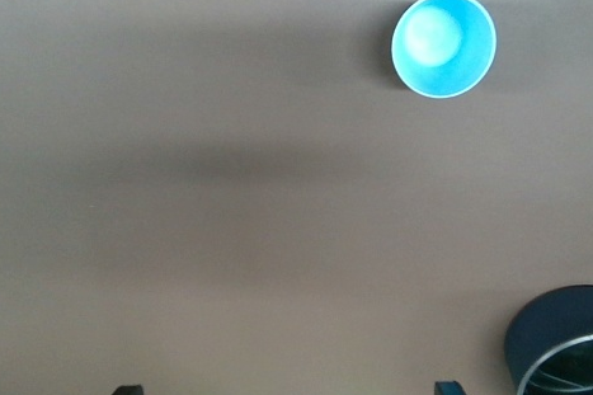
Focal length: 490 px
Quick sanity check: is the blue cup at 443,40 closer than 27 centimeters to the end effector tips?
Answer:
no
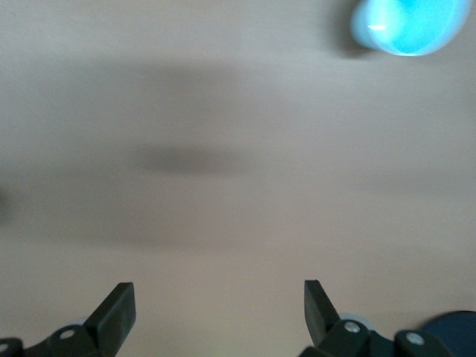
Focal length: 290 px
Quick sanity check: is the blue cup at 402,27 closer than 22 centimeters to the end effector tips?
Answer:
no
